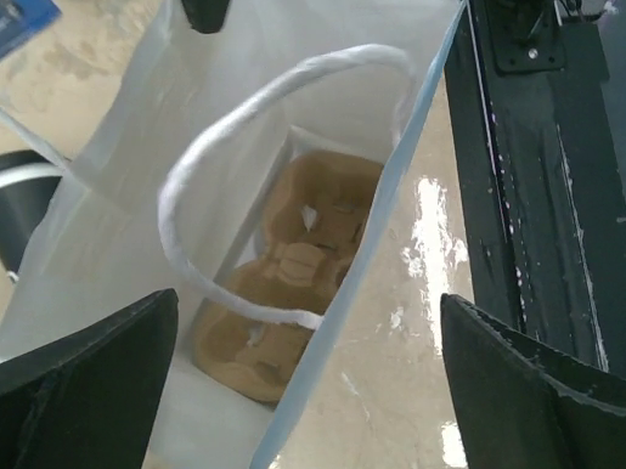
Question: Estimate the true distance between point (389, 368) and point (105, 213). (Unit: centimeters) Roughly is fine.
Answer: 29

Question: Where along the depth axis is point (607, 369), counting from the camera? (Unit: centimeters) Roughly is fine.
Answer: 40

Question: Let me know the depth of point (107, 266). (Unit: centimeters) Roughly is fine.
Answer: 23

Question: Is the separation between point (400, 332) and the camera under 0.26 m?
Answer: no

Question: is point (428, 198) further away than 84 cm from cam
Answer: no

